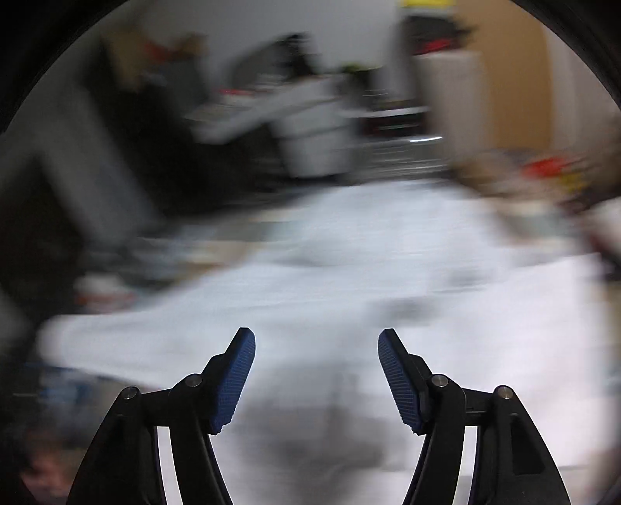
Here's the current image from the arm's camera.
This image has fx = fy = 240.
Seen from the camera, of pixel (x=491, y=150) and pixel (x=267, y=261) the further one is pixel (x=491, y=150).
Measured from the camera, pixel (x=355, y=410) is 17.9cm away.
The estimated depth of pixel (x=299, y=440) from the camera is 17.2cm.
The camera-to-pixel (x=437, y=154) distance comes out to 104.0cm.
